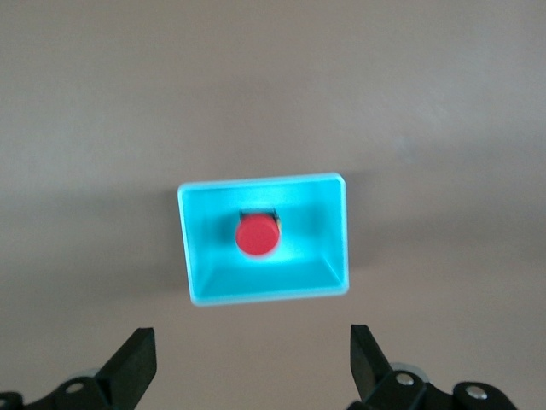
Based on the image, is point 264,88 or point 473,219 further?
point 473,219

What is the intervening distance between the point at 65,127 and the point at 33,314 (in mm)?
207

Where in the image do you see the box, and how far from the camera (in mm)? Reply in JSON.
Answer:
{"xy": [194, 256], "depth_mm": 301}

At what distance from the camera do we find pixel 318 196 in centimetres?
35.0

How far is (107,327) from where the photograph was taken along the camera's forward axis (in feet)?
1.203

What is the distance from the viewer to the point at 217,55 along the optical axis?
327mm

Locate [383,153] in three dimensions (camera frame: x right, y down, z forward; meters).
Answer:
(0.115, -0.059, 0.352)

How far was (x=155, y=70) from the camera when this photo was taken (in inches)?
12.84

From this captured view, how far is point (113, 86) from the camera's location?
327mm

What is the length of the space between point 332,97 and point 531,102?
0.217m

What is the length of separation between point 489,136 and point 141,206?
1.249ft

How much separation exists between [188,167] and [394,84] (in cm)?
23.1

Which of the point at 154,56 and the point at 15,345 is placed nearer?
the point at 154,56

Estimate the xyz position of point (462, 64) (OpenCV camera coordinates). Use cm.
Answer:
(19.5, -15.0, 34.1)

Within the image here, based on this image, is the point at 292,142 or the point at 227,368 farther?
the point at 227,368

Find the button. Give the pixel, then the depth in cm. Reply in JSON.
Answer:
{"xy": [256, 236], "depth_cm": 27.6}

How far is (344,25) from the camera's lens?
0.328m

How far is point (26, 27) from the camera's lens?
0.314m

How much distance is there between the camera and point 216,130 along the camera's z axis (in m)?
0.339
